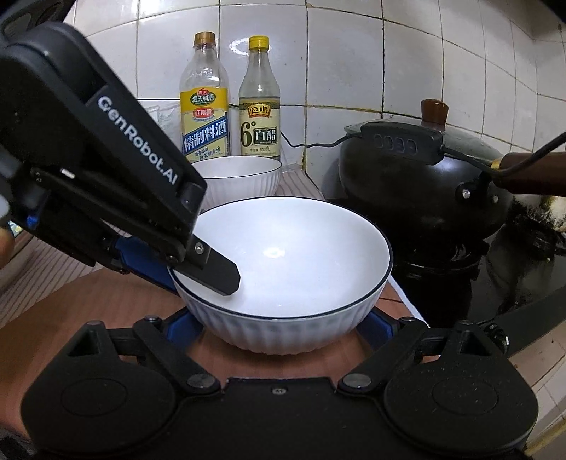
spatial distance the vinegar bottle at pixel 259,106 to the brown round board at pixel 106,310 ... 33.6 centimeters
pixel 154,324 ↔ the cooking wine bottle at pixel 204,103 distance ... 35.6 centimeters
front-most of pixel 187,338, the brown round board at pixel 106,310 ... pixel 187,338
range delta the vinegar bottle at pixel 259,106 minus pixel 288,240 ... 17.8 centimeters
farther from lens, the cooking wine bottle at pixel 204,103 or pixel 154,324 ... the cooking wine bottle at pixel 204,103
